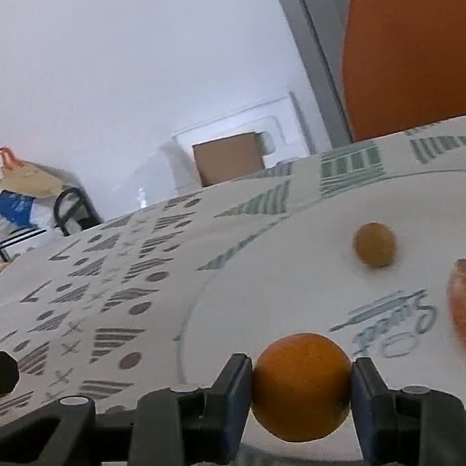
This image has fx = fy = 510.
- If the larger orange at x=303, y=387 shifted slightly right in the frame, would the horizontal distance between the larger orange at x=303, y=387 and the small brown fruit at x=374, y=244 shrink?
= yes
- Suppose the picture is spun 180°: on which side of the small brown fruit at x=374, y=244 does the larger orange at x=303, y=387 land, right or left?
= right
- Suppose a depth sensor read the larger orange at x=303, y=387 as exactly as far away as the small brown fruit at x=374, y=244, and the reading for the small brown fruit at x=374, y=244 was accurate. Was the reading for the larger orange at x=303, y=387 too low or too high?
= too high
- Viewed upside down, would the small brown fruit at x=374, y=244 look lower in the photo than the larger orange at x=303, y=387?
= yes
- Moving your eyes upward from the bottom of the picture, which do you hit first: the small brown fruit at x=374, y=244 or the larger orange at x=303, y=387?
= the larger orange
